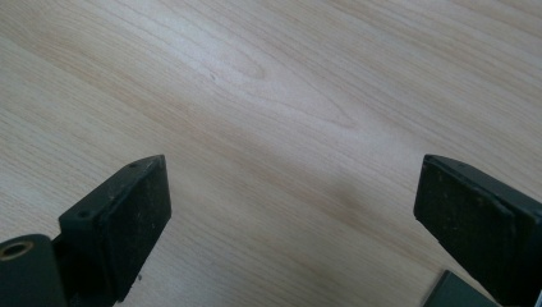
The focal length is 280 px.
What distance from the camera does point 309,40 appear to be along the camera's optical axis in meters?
0.135

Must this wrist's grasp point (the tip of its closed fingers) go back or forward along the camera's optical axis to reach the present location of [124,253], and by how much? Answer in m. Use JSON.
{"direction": "back", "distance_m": 0.046}

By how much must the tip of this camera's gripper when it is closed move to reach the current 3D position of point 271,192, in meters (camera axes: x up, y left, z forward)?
(-0.012, 0.008, 0.016)

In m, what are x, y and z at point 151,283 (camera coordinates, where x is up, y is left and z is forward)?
(-0.058, 0.053, 0.123)

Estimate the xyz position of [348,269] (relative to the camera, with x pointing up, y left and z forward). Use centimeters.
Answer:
(-5.3, -3.5, 12.5)

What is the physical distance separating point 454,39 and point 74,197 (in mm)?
196

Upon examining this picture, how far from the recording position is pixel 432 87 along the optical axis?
0.134m

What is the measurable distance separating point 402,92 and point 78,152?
15.5 centimetres

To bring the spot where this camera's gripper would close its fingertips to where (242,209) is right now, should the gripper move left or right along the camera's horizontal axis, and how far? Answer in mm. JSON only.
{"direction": "left", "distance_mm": 22}

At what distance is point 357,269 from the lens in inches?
4.94

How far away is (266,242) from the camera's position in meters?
0.126

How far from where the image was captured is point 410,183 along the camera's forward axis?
12.9 cm

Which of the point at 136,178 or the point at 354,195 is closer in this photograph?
the point at 136,178

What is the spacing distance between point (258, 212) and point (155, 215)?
5.3 cm

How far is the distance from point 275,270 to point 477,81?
13.3 centimetres

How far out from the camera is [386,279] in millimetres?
125

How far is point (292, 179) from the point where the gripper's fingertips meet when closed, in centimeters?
1.7

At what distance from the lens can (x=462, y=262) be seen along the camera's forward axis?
77 mm

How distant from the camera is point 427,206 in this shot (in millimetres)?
89

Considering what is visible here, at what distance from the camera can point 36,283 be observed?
0.158 ft

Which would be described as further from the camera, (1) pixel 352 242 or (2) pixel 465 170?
(1) pixel 352 242

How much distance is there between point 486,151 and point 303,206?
0.091 metres

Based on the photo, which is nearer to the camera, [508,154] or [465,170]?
[465,170]

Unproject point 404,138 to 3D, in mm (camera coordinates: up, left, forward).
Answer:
(7, -64, 131)

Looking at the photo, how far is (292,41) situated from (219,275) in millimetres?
115
